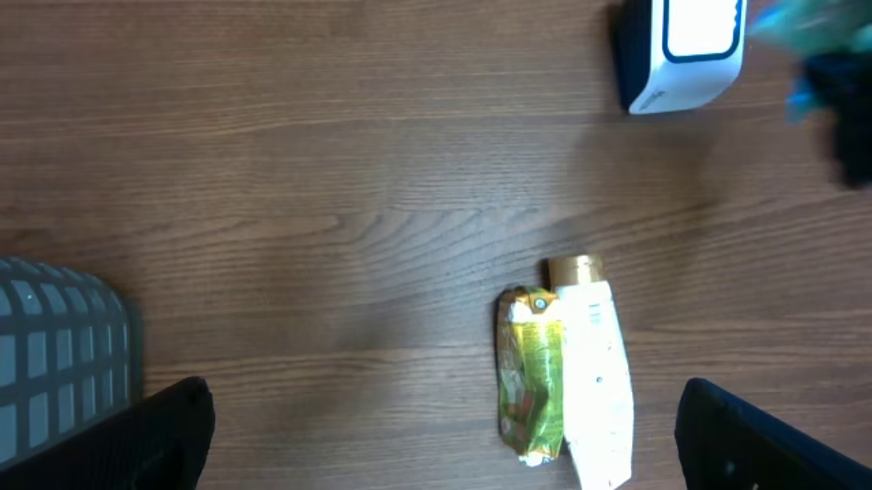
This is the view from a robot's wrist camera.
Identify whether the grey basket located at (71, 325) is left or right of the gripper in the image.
left
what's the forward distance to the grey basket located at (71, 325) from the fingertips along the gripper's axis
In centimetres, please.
around 15.9 cm
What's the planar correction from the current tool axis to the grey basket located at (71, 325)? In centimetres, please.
23.6 cm left, then 9.8 cm down
